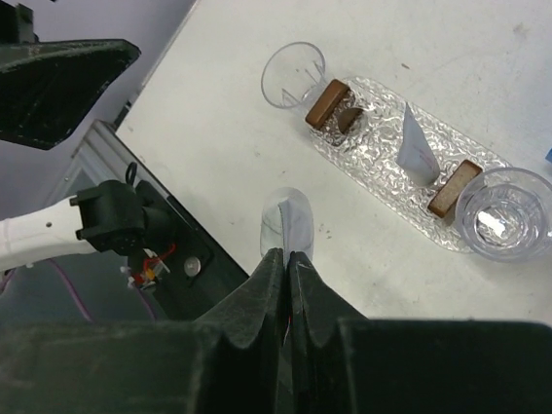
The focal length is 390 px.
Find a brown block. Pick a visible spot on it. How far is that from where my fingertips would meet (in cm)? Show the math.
Where the fingertips would meet: pixel (285, 257), depth ≈ 14.9 cm
Brown block: pixel (466, 171), depth ≈ 35.6 cm
Ahead = object depth − fingertip depth = 35.6 − 14.9 = 20.7 cm
Right of the fingertips ≈ 16.5 cm
Down from the fingertips ≈ -5.3 cm
Straight-line distance = √(ahead² + right² + down²) = √(20.7² + 16.5² + (-5.3)²) = 27.0 cm
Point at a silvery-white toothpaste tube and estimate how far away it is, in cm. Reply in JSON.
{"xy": [417, 161], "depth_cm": 32.2}
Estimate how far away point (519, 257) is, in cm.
39.7
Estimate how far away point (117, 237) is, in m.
0.483
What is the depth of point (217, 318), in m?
0.080
